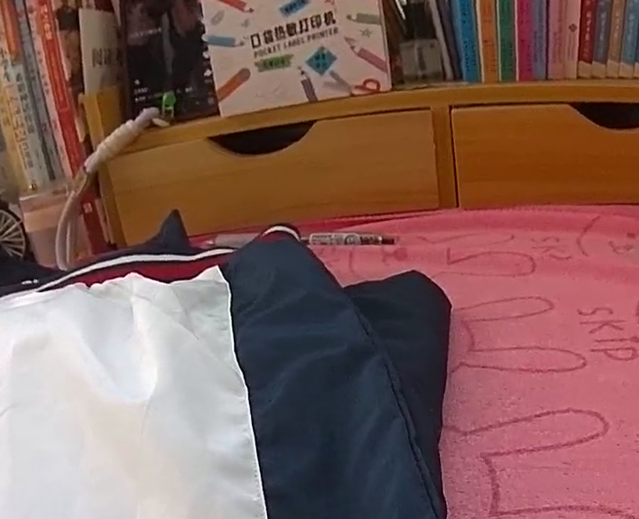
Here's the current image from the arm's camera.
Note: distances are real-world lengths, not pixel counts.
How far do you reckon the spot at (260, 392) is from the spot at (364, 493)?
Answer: 5.7 cm
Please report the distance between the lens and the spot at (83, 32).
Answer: 47.6 cm
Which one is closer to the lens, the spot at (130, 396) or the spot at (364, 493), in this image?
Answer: The spot at (364, 493)
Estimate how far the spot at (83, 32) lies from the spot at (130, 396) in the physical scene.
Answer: 37.0 cm
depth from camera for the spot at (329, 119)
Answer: 44.8 cm
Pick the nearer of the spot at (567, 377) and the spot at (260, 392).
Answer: The spot at (260, 392)
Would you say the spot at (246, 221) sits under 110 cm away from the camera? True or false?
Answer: True
